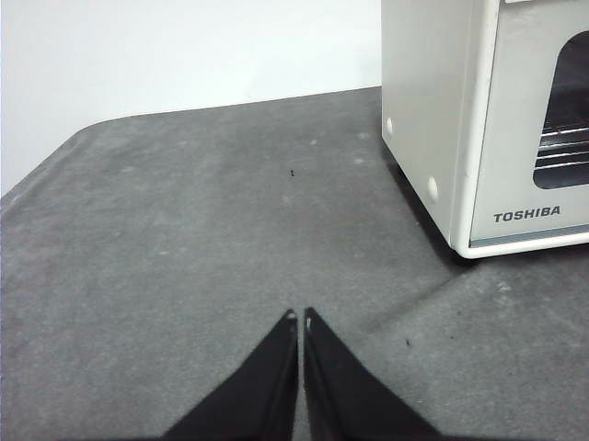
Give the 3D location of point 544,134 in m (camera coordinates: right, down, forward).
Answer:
(0.138, -0.049, 0.238)

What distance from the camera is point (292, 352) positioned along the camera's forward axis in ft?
0.305

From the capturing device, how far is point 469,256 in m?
0.274

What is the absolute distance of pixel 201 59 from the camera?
0.660 meters

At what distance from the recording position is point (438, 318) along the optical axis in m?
0.269

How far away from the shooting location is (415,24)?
0.947ft

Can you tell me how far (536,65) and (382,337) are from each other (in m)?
0.172

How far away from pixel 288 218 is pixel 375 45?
1.340 ft

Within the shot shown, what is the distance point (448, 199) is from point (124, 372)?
0.231 metres

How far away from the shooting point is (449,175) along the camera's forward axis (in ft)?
0.856

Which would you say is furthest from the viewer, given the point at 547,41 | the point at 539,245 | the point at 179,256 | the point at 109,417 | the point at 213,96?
the point at 213,96

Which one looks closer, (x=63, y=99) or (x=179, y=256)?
(x=179, y=256)

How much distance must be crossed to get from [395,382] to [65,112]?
689mm

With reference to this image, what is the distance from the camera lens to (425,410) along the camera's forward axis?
0.219m

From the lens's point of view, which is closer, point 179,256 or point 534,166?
point 534,166

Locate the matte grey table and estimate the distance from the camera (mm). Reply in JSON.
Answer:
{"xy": [185, 239], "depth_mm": 378}

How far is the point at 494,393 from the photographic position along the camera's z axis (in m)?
0.222

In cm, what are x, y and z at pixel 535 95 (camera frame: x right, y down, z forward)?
(12.0, -6.5, 21.6)
